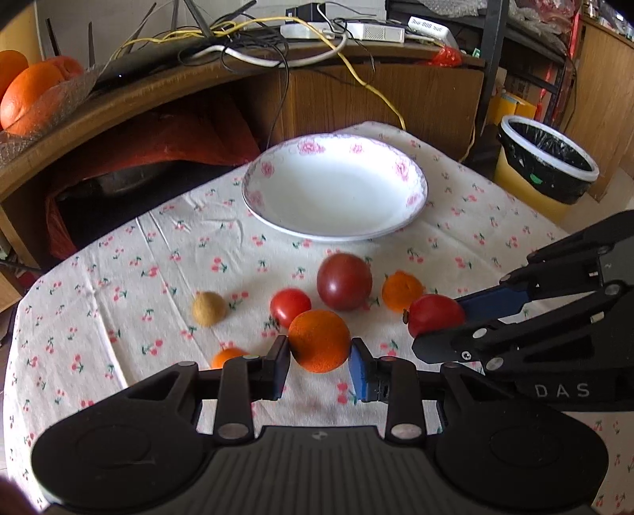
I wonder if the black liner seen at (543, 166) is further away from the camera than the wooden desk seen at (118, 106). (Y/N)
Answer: Y.
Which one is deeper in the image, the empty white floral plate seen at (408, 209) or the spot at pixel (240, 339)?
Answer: The empty white floral plate seen at (408, 209).
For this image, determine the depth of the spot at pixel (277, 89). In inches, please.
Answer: Approx. 13.6 in.
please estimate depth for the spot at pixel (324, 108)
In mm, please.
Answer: Approx. 359 mm.
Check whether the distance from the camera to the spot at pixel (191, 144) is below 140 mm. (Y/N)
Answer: N.
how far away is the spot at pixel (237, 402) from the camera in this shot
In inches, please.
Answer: Approx. 2.8 in.
